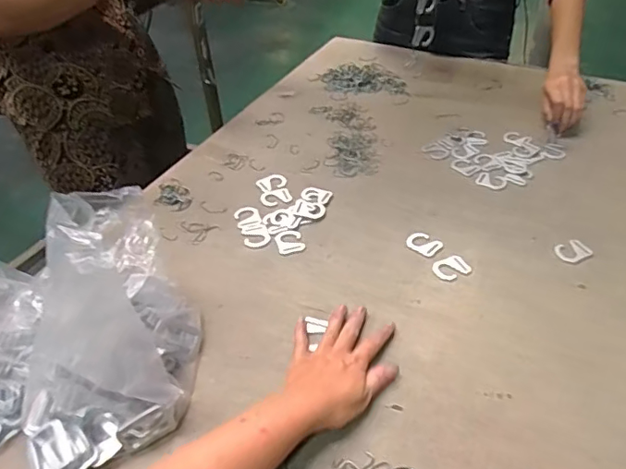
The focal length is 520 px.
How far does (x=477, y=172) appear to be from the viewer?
82.8 cm

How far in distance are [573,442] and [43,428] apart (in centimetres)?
49.4

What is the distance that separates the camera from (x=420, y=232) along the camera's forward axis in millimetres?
723

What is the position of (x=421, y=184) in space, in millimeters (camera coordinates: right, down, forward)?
(170, -79, 815)

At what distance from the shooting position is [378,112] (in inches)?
39.78

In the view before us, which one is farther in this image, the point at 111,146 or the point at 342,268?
the point at 111,146

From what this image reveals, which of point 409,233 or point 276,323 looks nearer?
point 276,323

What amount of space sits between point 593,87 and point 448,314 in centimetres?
71.1

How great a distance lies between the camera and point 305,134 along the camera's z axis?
0.946 metres

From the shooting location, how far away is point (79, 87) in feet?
3.086

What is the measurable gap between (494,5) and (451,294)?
0.839m

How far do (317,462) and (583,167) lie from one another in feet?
2.083

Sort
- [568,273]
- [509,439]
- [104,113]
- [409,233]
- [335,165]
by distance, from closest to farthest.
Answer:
[509,439], [568,273], [409,233], [335,165], [104,113]

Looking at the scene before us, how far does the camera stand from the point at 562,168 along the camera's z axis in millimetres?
822

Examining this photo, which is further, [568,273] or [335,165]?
[335,165]

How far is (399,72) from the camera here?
1.129 meters

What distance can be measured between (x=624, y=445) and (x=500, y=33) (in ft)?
3.288

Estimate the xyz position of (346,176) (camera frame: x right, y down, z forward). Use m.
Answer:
(0.054, -0.093, 0.846)

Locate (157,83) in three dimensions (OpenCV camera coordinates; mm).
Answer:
(-315, -307, 1081)

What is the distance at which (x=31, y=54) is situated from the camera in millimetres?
900

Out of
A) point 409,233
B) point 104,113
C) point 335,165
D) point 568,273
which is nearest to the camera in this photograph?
point 568,273

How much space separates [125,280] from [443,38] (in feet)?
3.057

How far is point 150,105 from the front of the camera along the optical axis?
3.529ft
